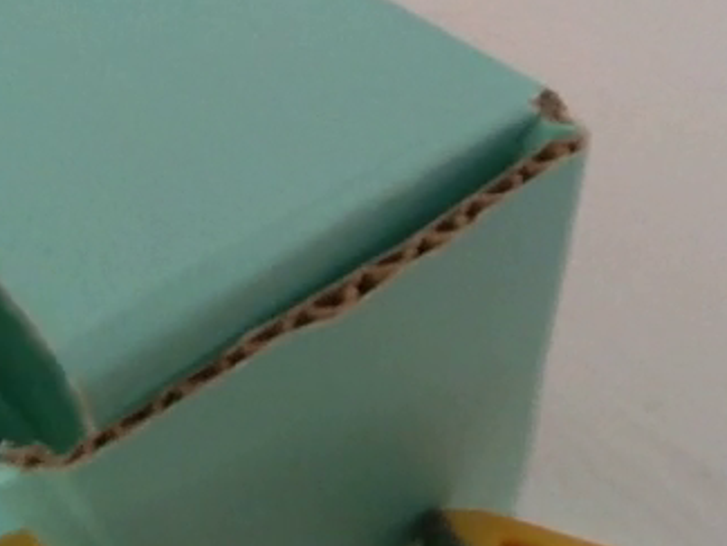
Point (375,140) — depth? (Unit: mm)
67mm
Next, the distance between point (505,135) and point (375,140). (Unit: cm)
1.0cm
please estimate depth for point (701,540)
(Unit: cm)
17.4cm
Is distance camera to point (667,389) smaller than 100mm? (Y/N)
N
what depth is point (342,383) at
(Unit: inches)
2.7in
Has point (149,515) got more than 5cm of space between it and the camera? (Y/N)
Y
